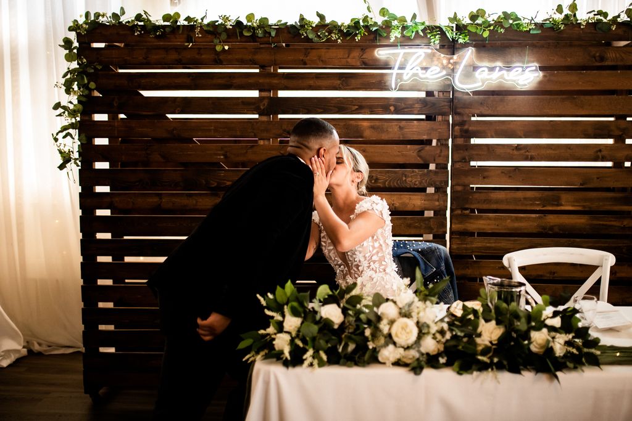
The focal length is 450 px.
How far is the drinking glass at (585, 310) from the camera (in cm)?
171.3
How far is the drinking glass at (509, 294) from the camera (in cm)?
161.5
